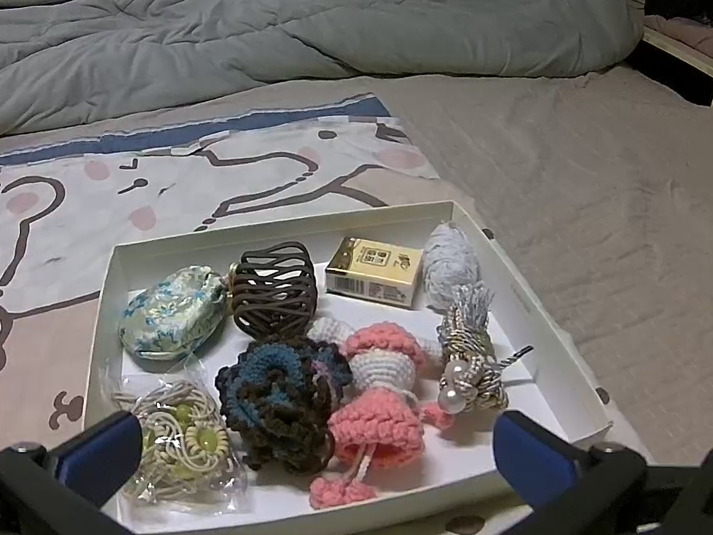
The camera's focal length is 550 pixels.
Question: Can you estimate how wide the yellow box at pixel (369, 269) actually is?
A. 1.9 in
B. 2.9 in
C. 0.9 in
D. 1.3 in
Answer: B

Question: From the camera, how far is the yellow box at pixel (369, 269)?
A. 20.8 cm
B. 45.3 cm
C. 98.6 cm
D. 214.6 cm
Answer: B

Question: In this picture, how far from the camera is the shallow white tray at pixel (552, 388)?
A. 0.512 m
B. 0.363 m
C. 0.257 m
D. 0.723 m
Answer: B

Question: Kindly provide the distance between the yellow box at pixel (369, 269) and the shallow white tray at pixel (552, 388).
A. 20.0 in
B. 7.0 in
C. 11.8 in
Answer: B

